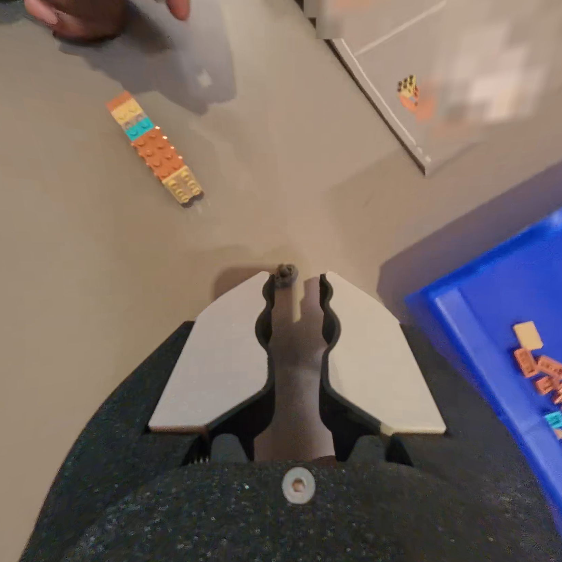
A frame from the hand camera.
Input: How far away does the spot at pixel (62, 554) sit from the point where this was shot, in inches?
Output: 1.7in.
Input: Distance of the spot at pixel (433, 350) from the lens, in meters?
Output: 0.081m.
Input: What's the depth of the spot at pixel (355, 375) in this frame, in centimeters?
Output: 7.3cm.
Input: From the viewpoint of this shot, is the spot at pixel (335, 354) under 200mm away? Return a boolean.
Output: True
